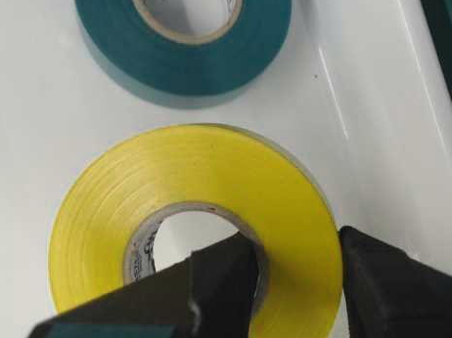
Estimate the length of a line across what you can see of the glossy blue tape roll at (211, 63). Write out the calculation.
True size ~ 6.5 cm
Edges: (91, 38), (285, 38)
Size in pixels = 285 - 91 = 194 px
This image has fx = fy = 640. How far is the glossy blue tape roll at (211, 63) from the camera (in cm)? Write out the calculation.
Distance = focal length * true size / size in pixels = 640 * 6.5 / 194 = 21.4 cm
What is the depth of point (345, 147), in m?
0.25
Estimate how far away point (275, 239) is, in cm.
13.6
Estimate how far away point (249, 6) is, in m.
0.22
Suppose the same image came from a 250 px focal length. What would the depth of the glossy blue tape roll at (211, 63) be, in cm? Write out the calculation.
Distance = focal length * true size / size in pixels = 250 * 6.5 / 194 = 8.4 cm
